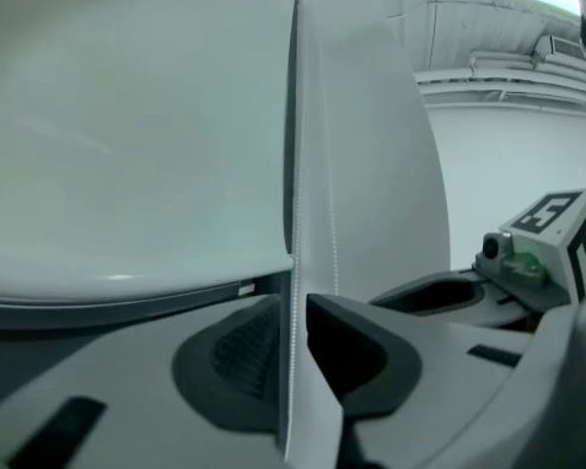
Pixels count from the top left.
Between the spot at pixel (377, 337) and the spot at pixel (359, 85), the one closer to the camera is the spot at pixel (377, 337).
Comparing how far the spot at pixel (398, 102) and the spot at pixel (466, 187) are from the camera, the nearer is the spot at pixel (398, 102).
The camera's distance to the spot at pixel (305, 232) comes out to 295mm.
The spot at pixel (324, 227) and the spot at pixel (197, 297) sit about 196mm from each other.
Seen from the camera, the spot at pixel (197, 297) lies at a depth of 181mm.
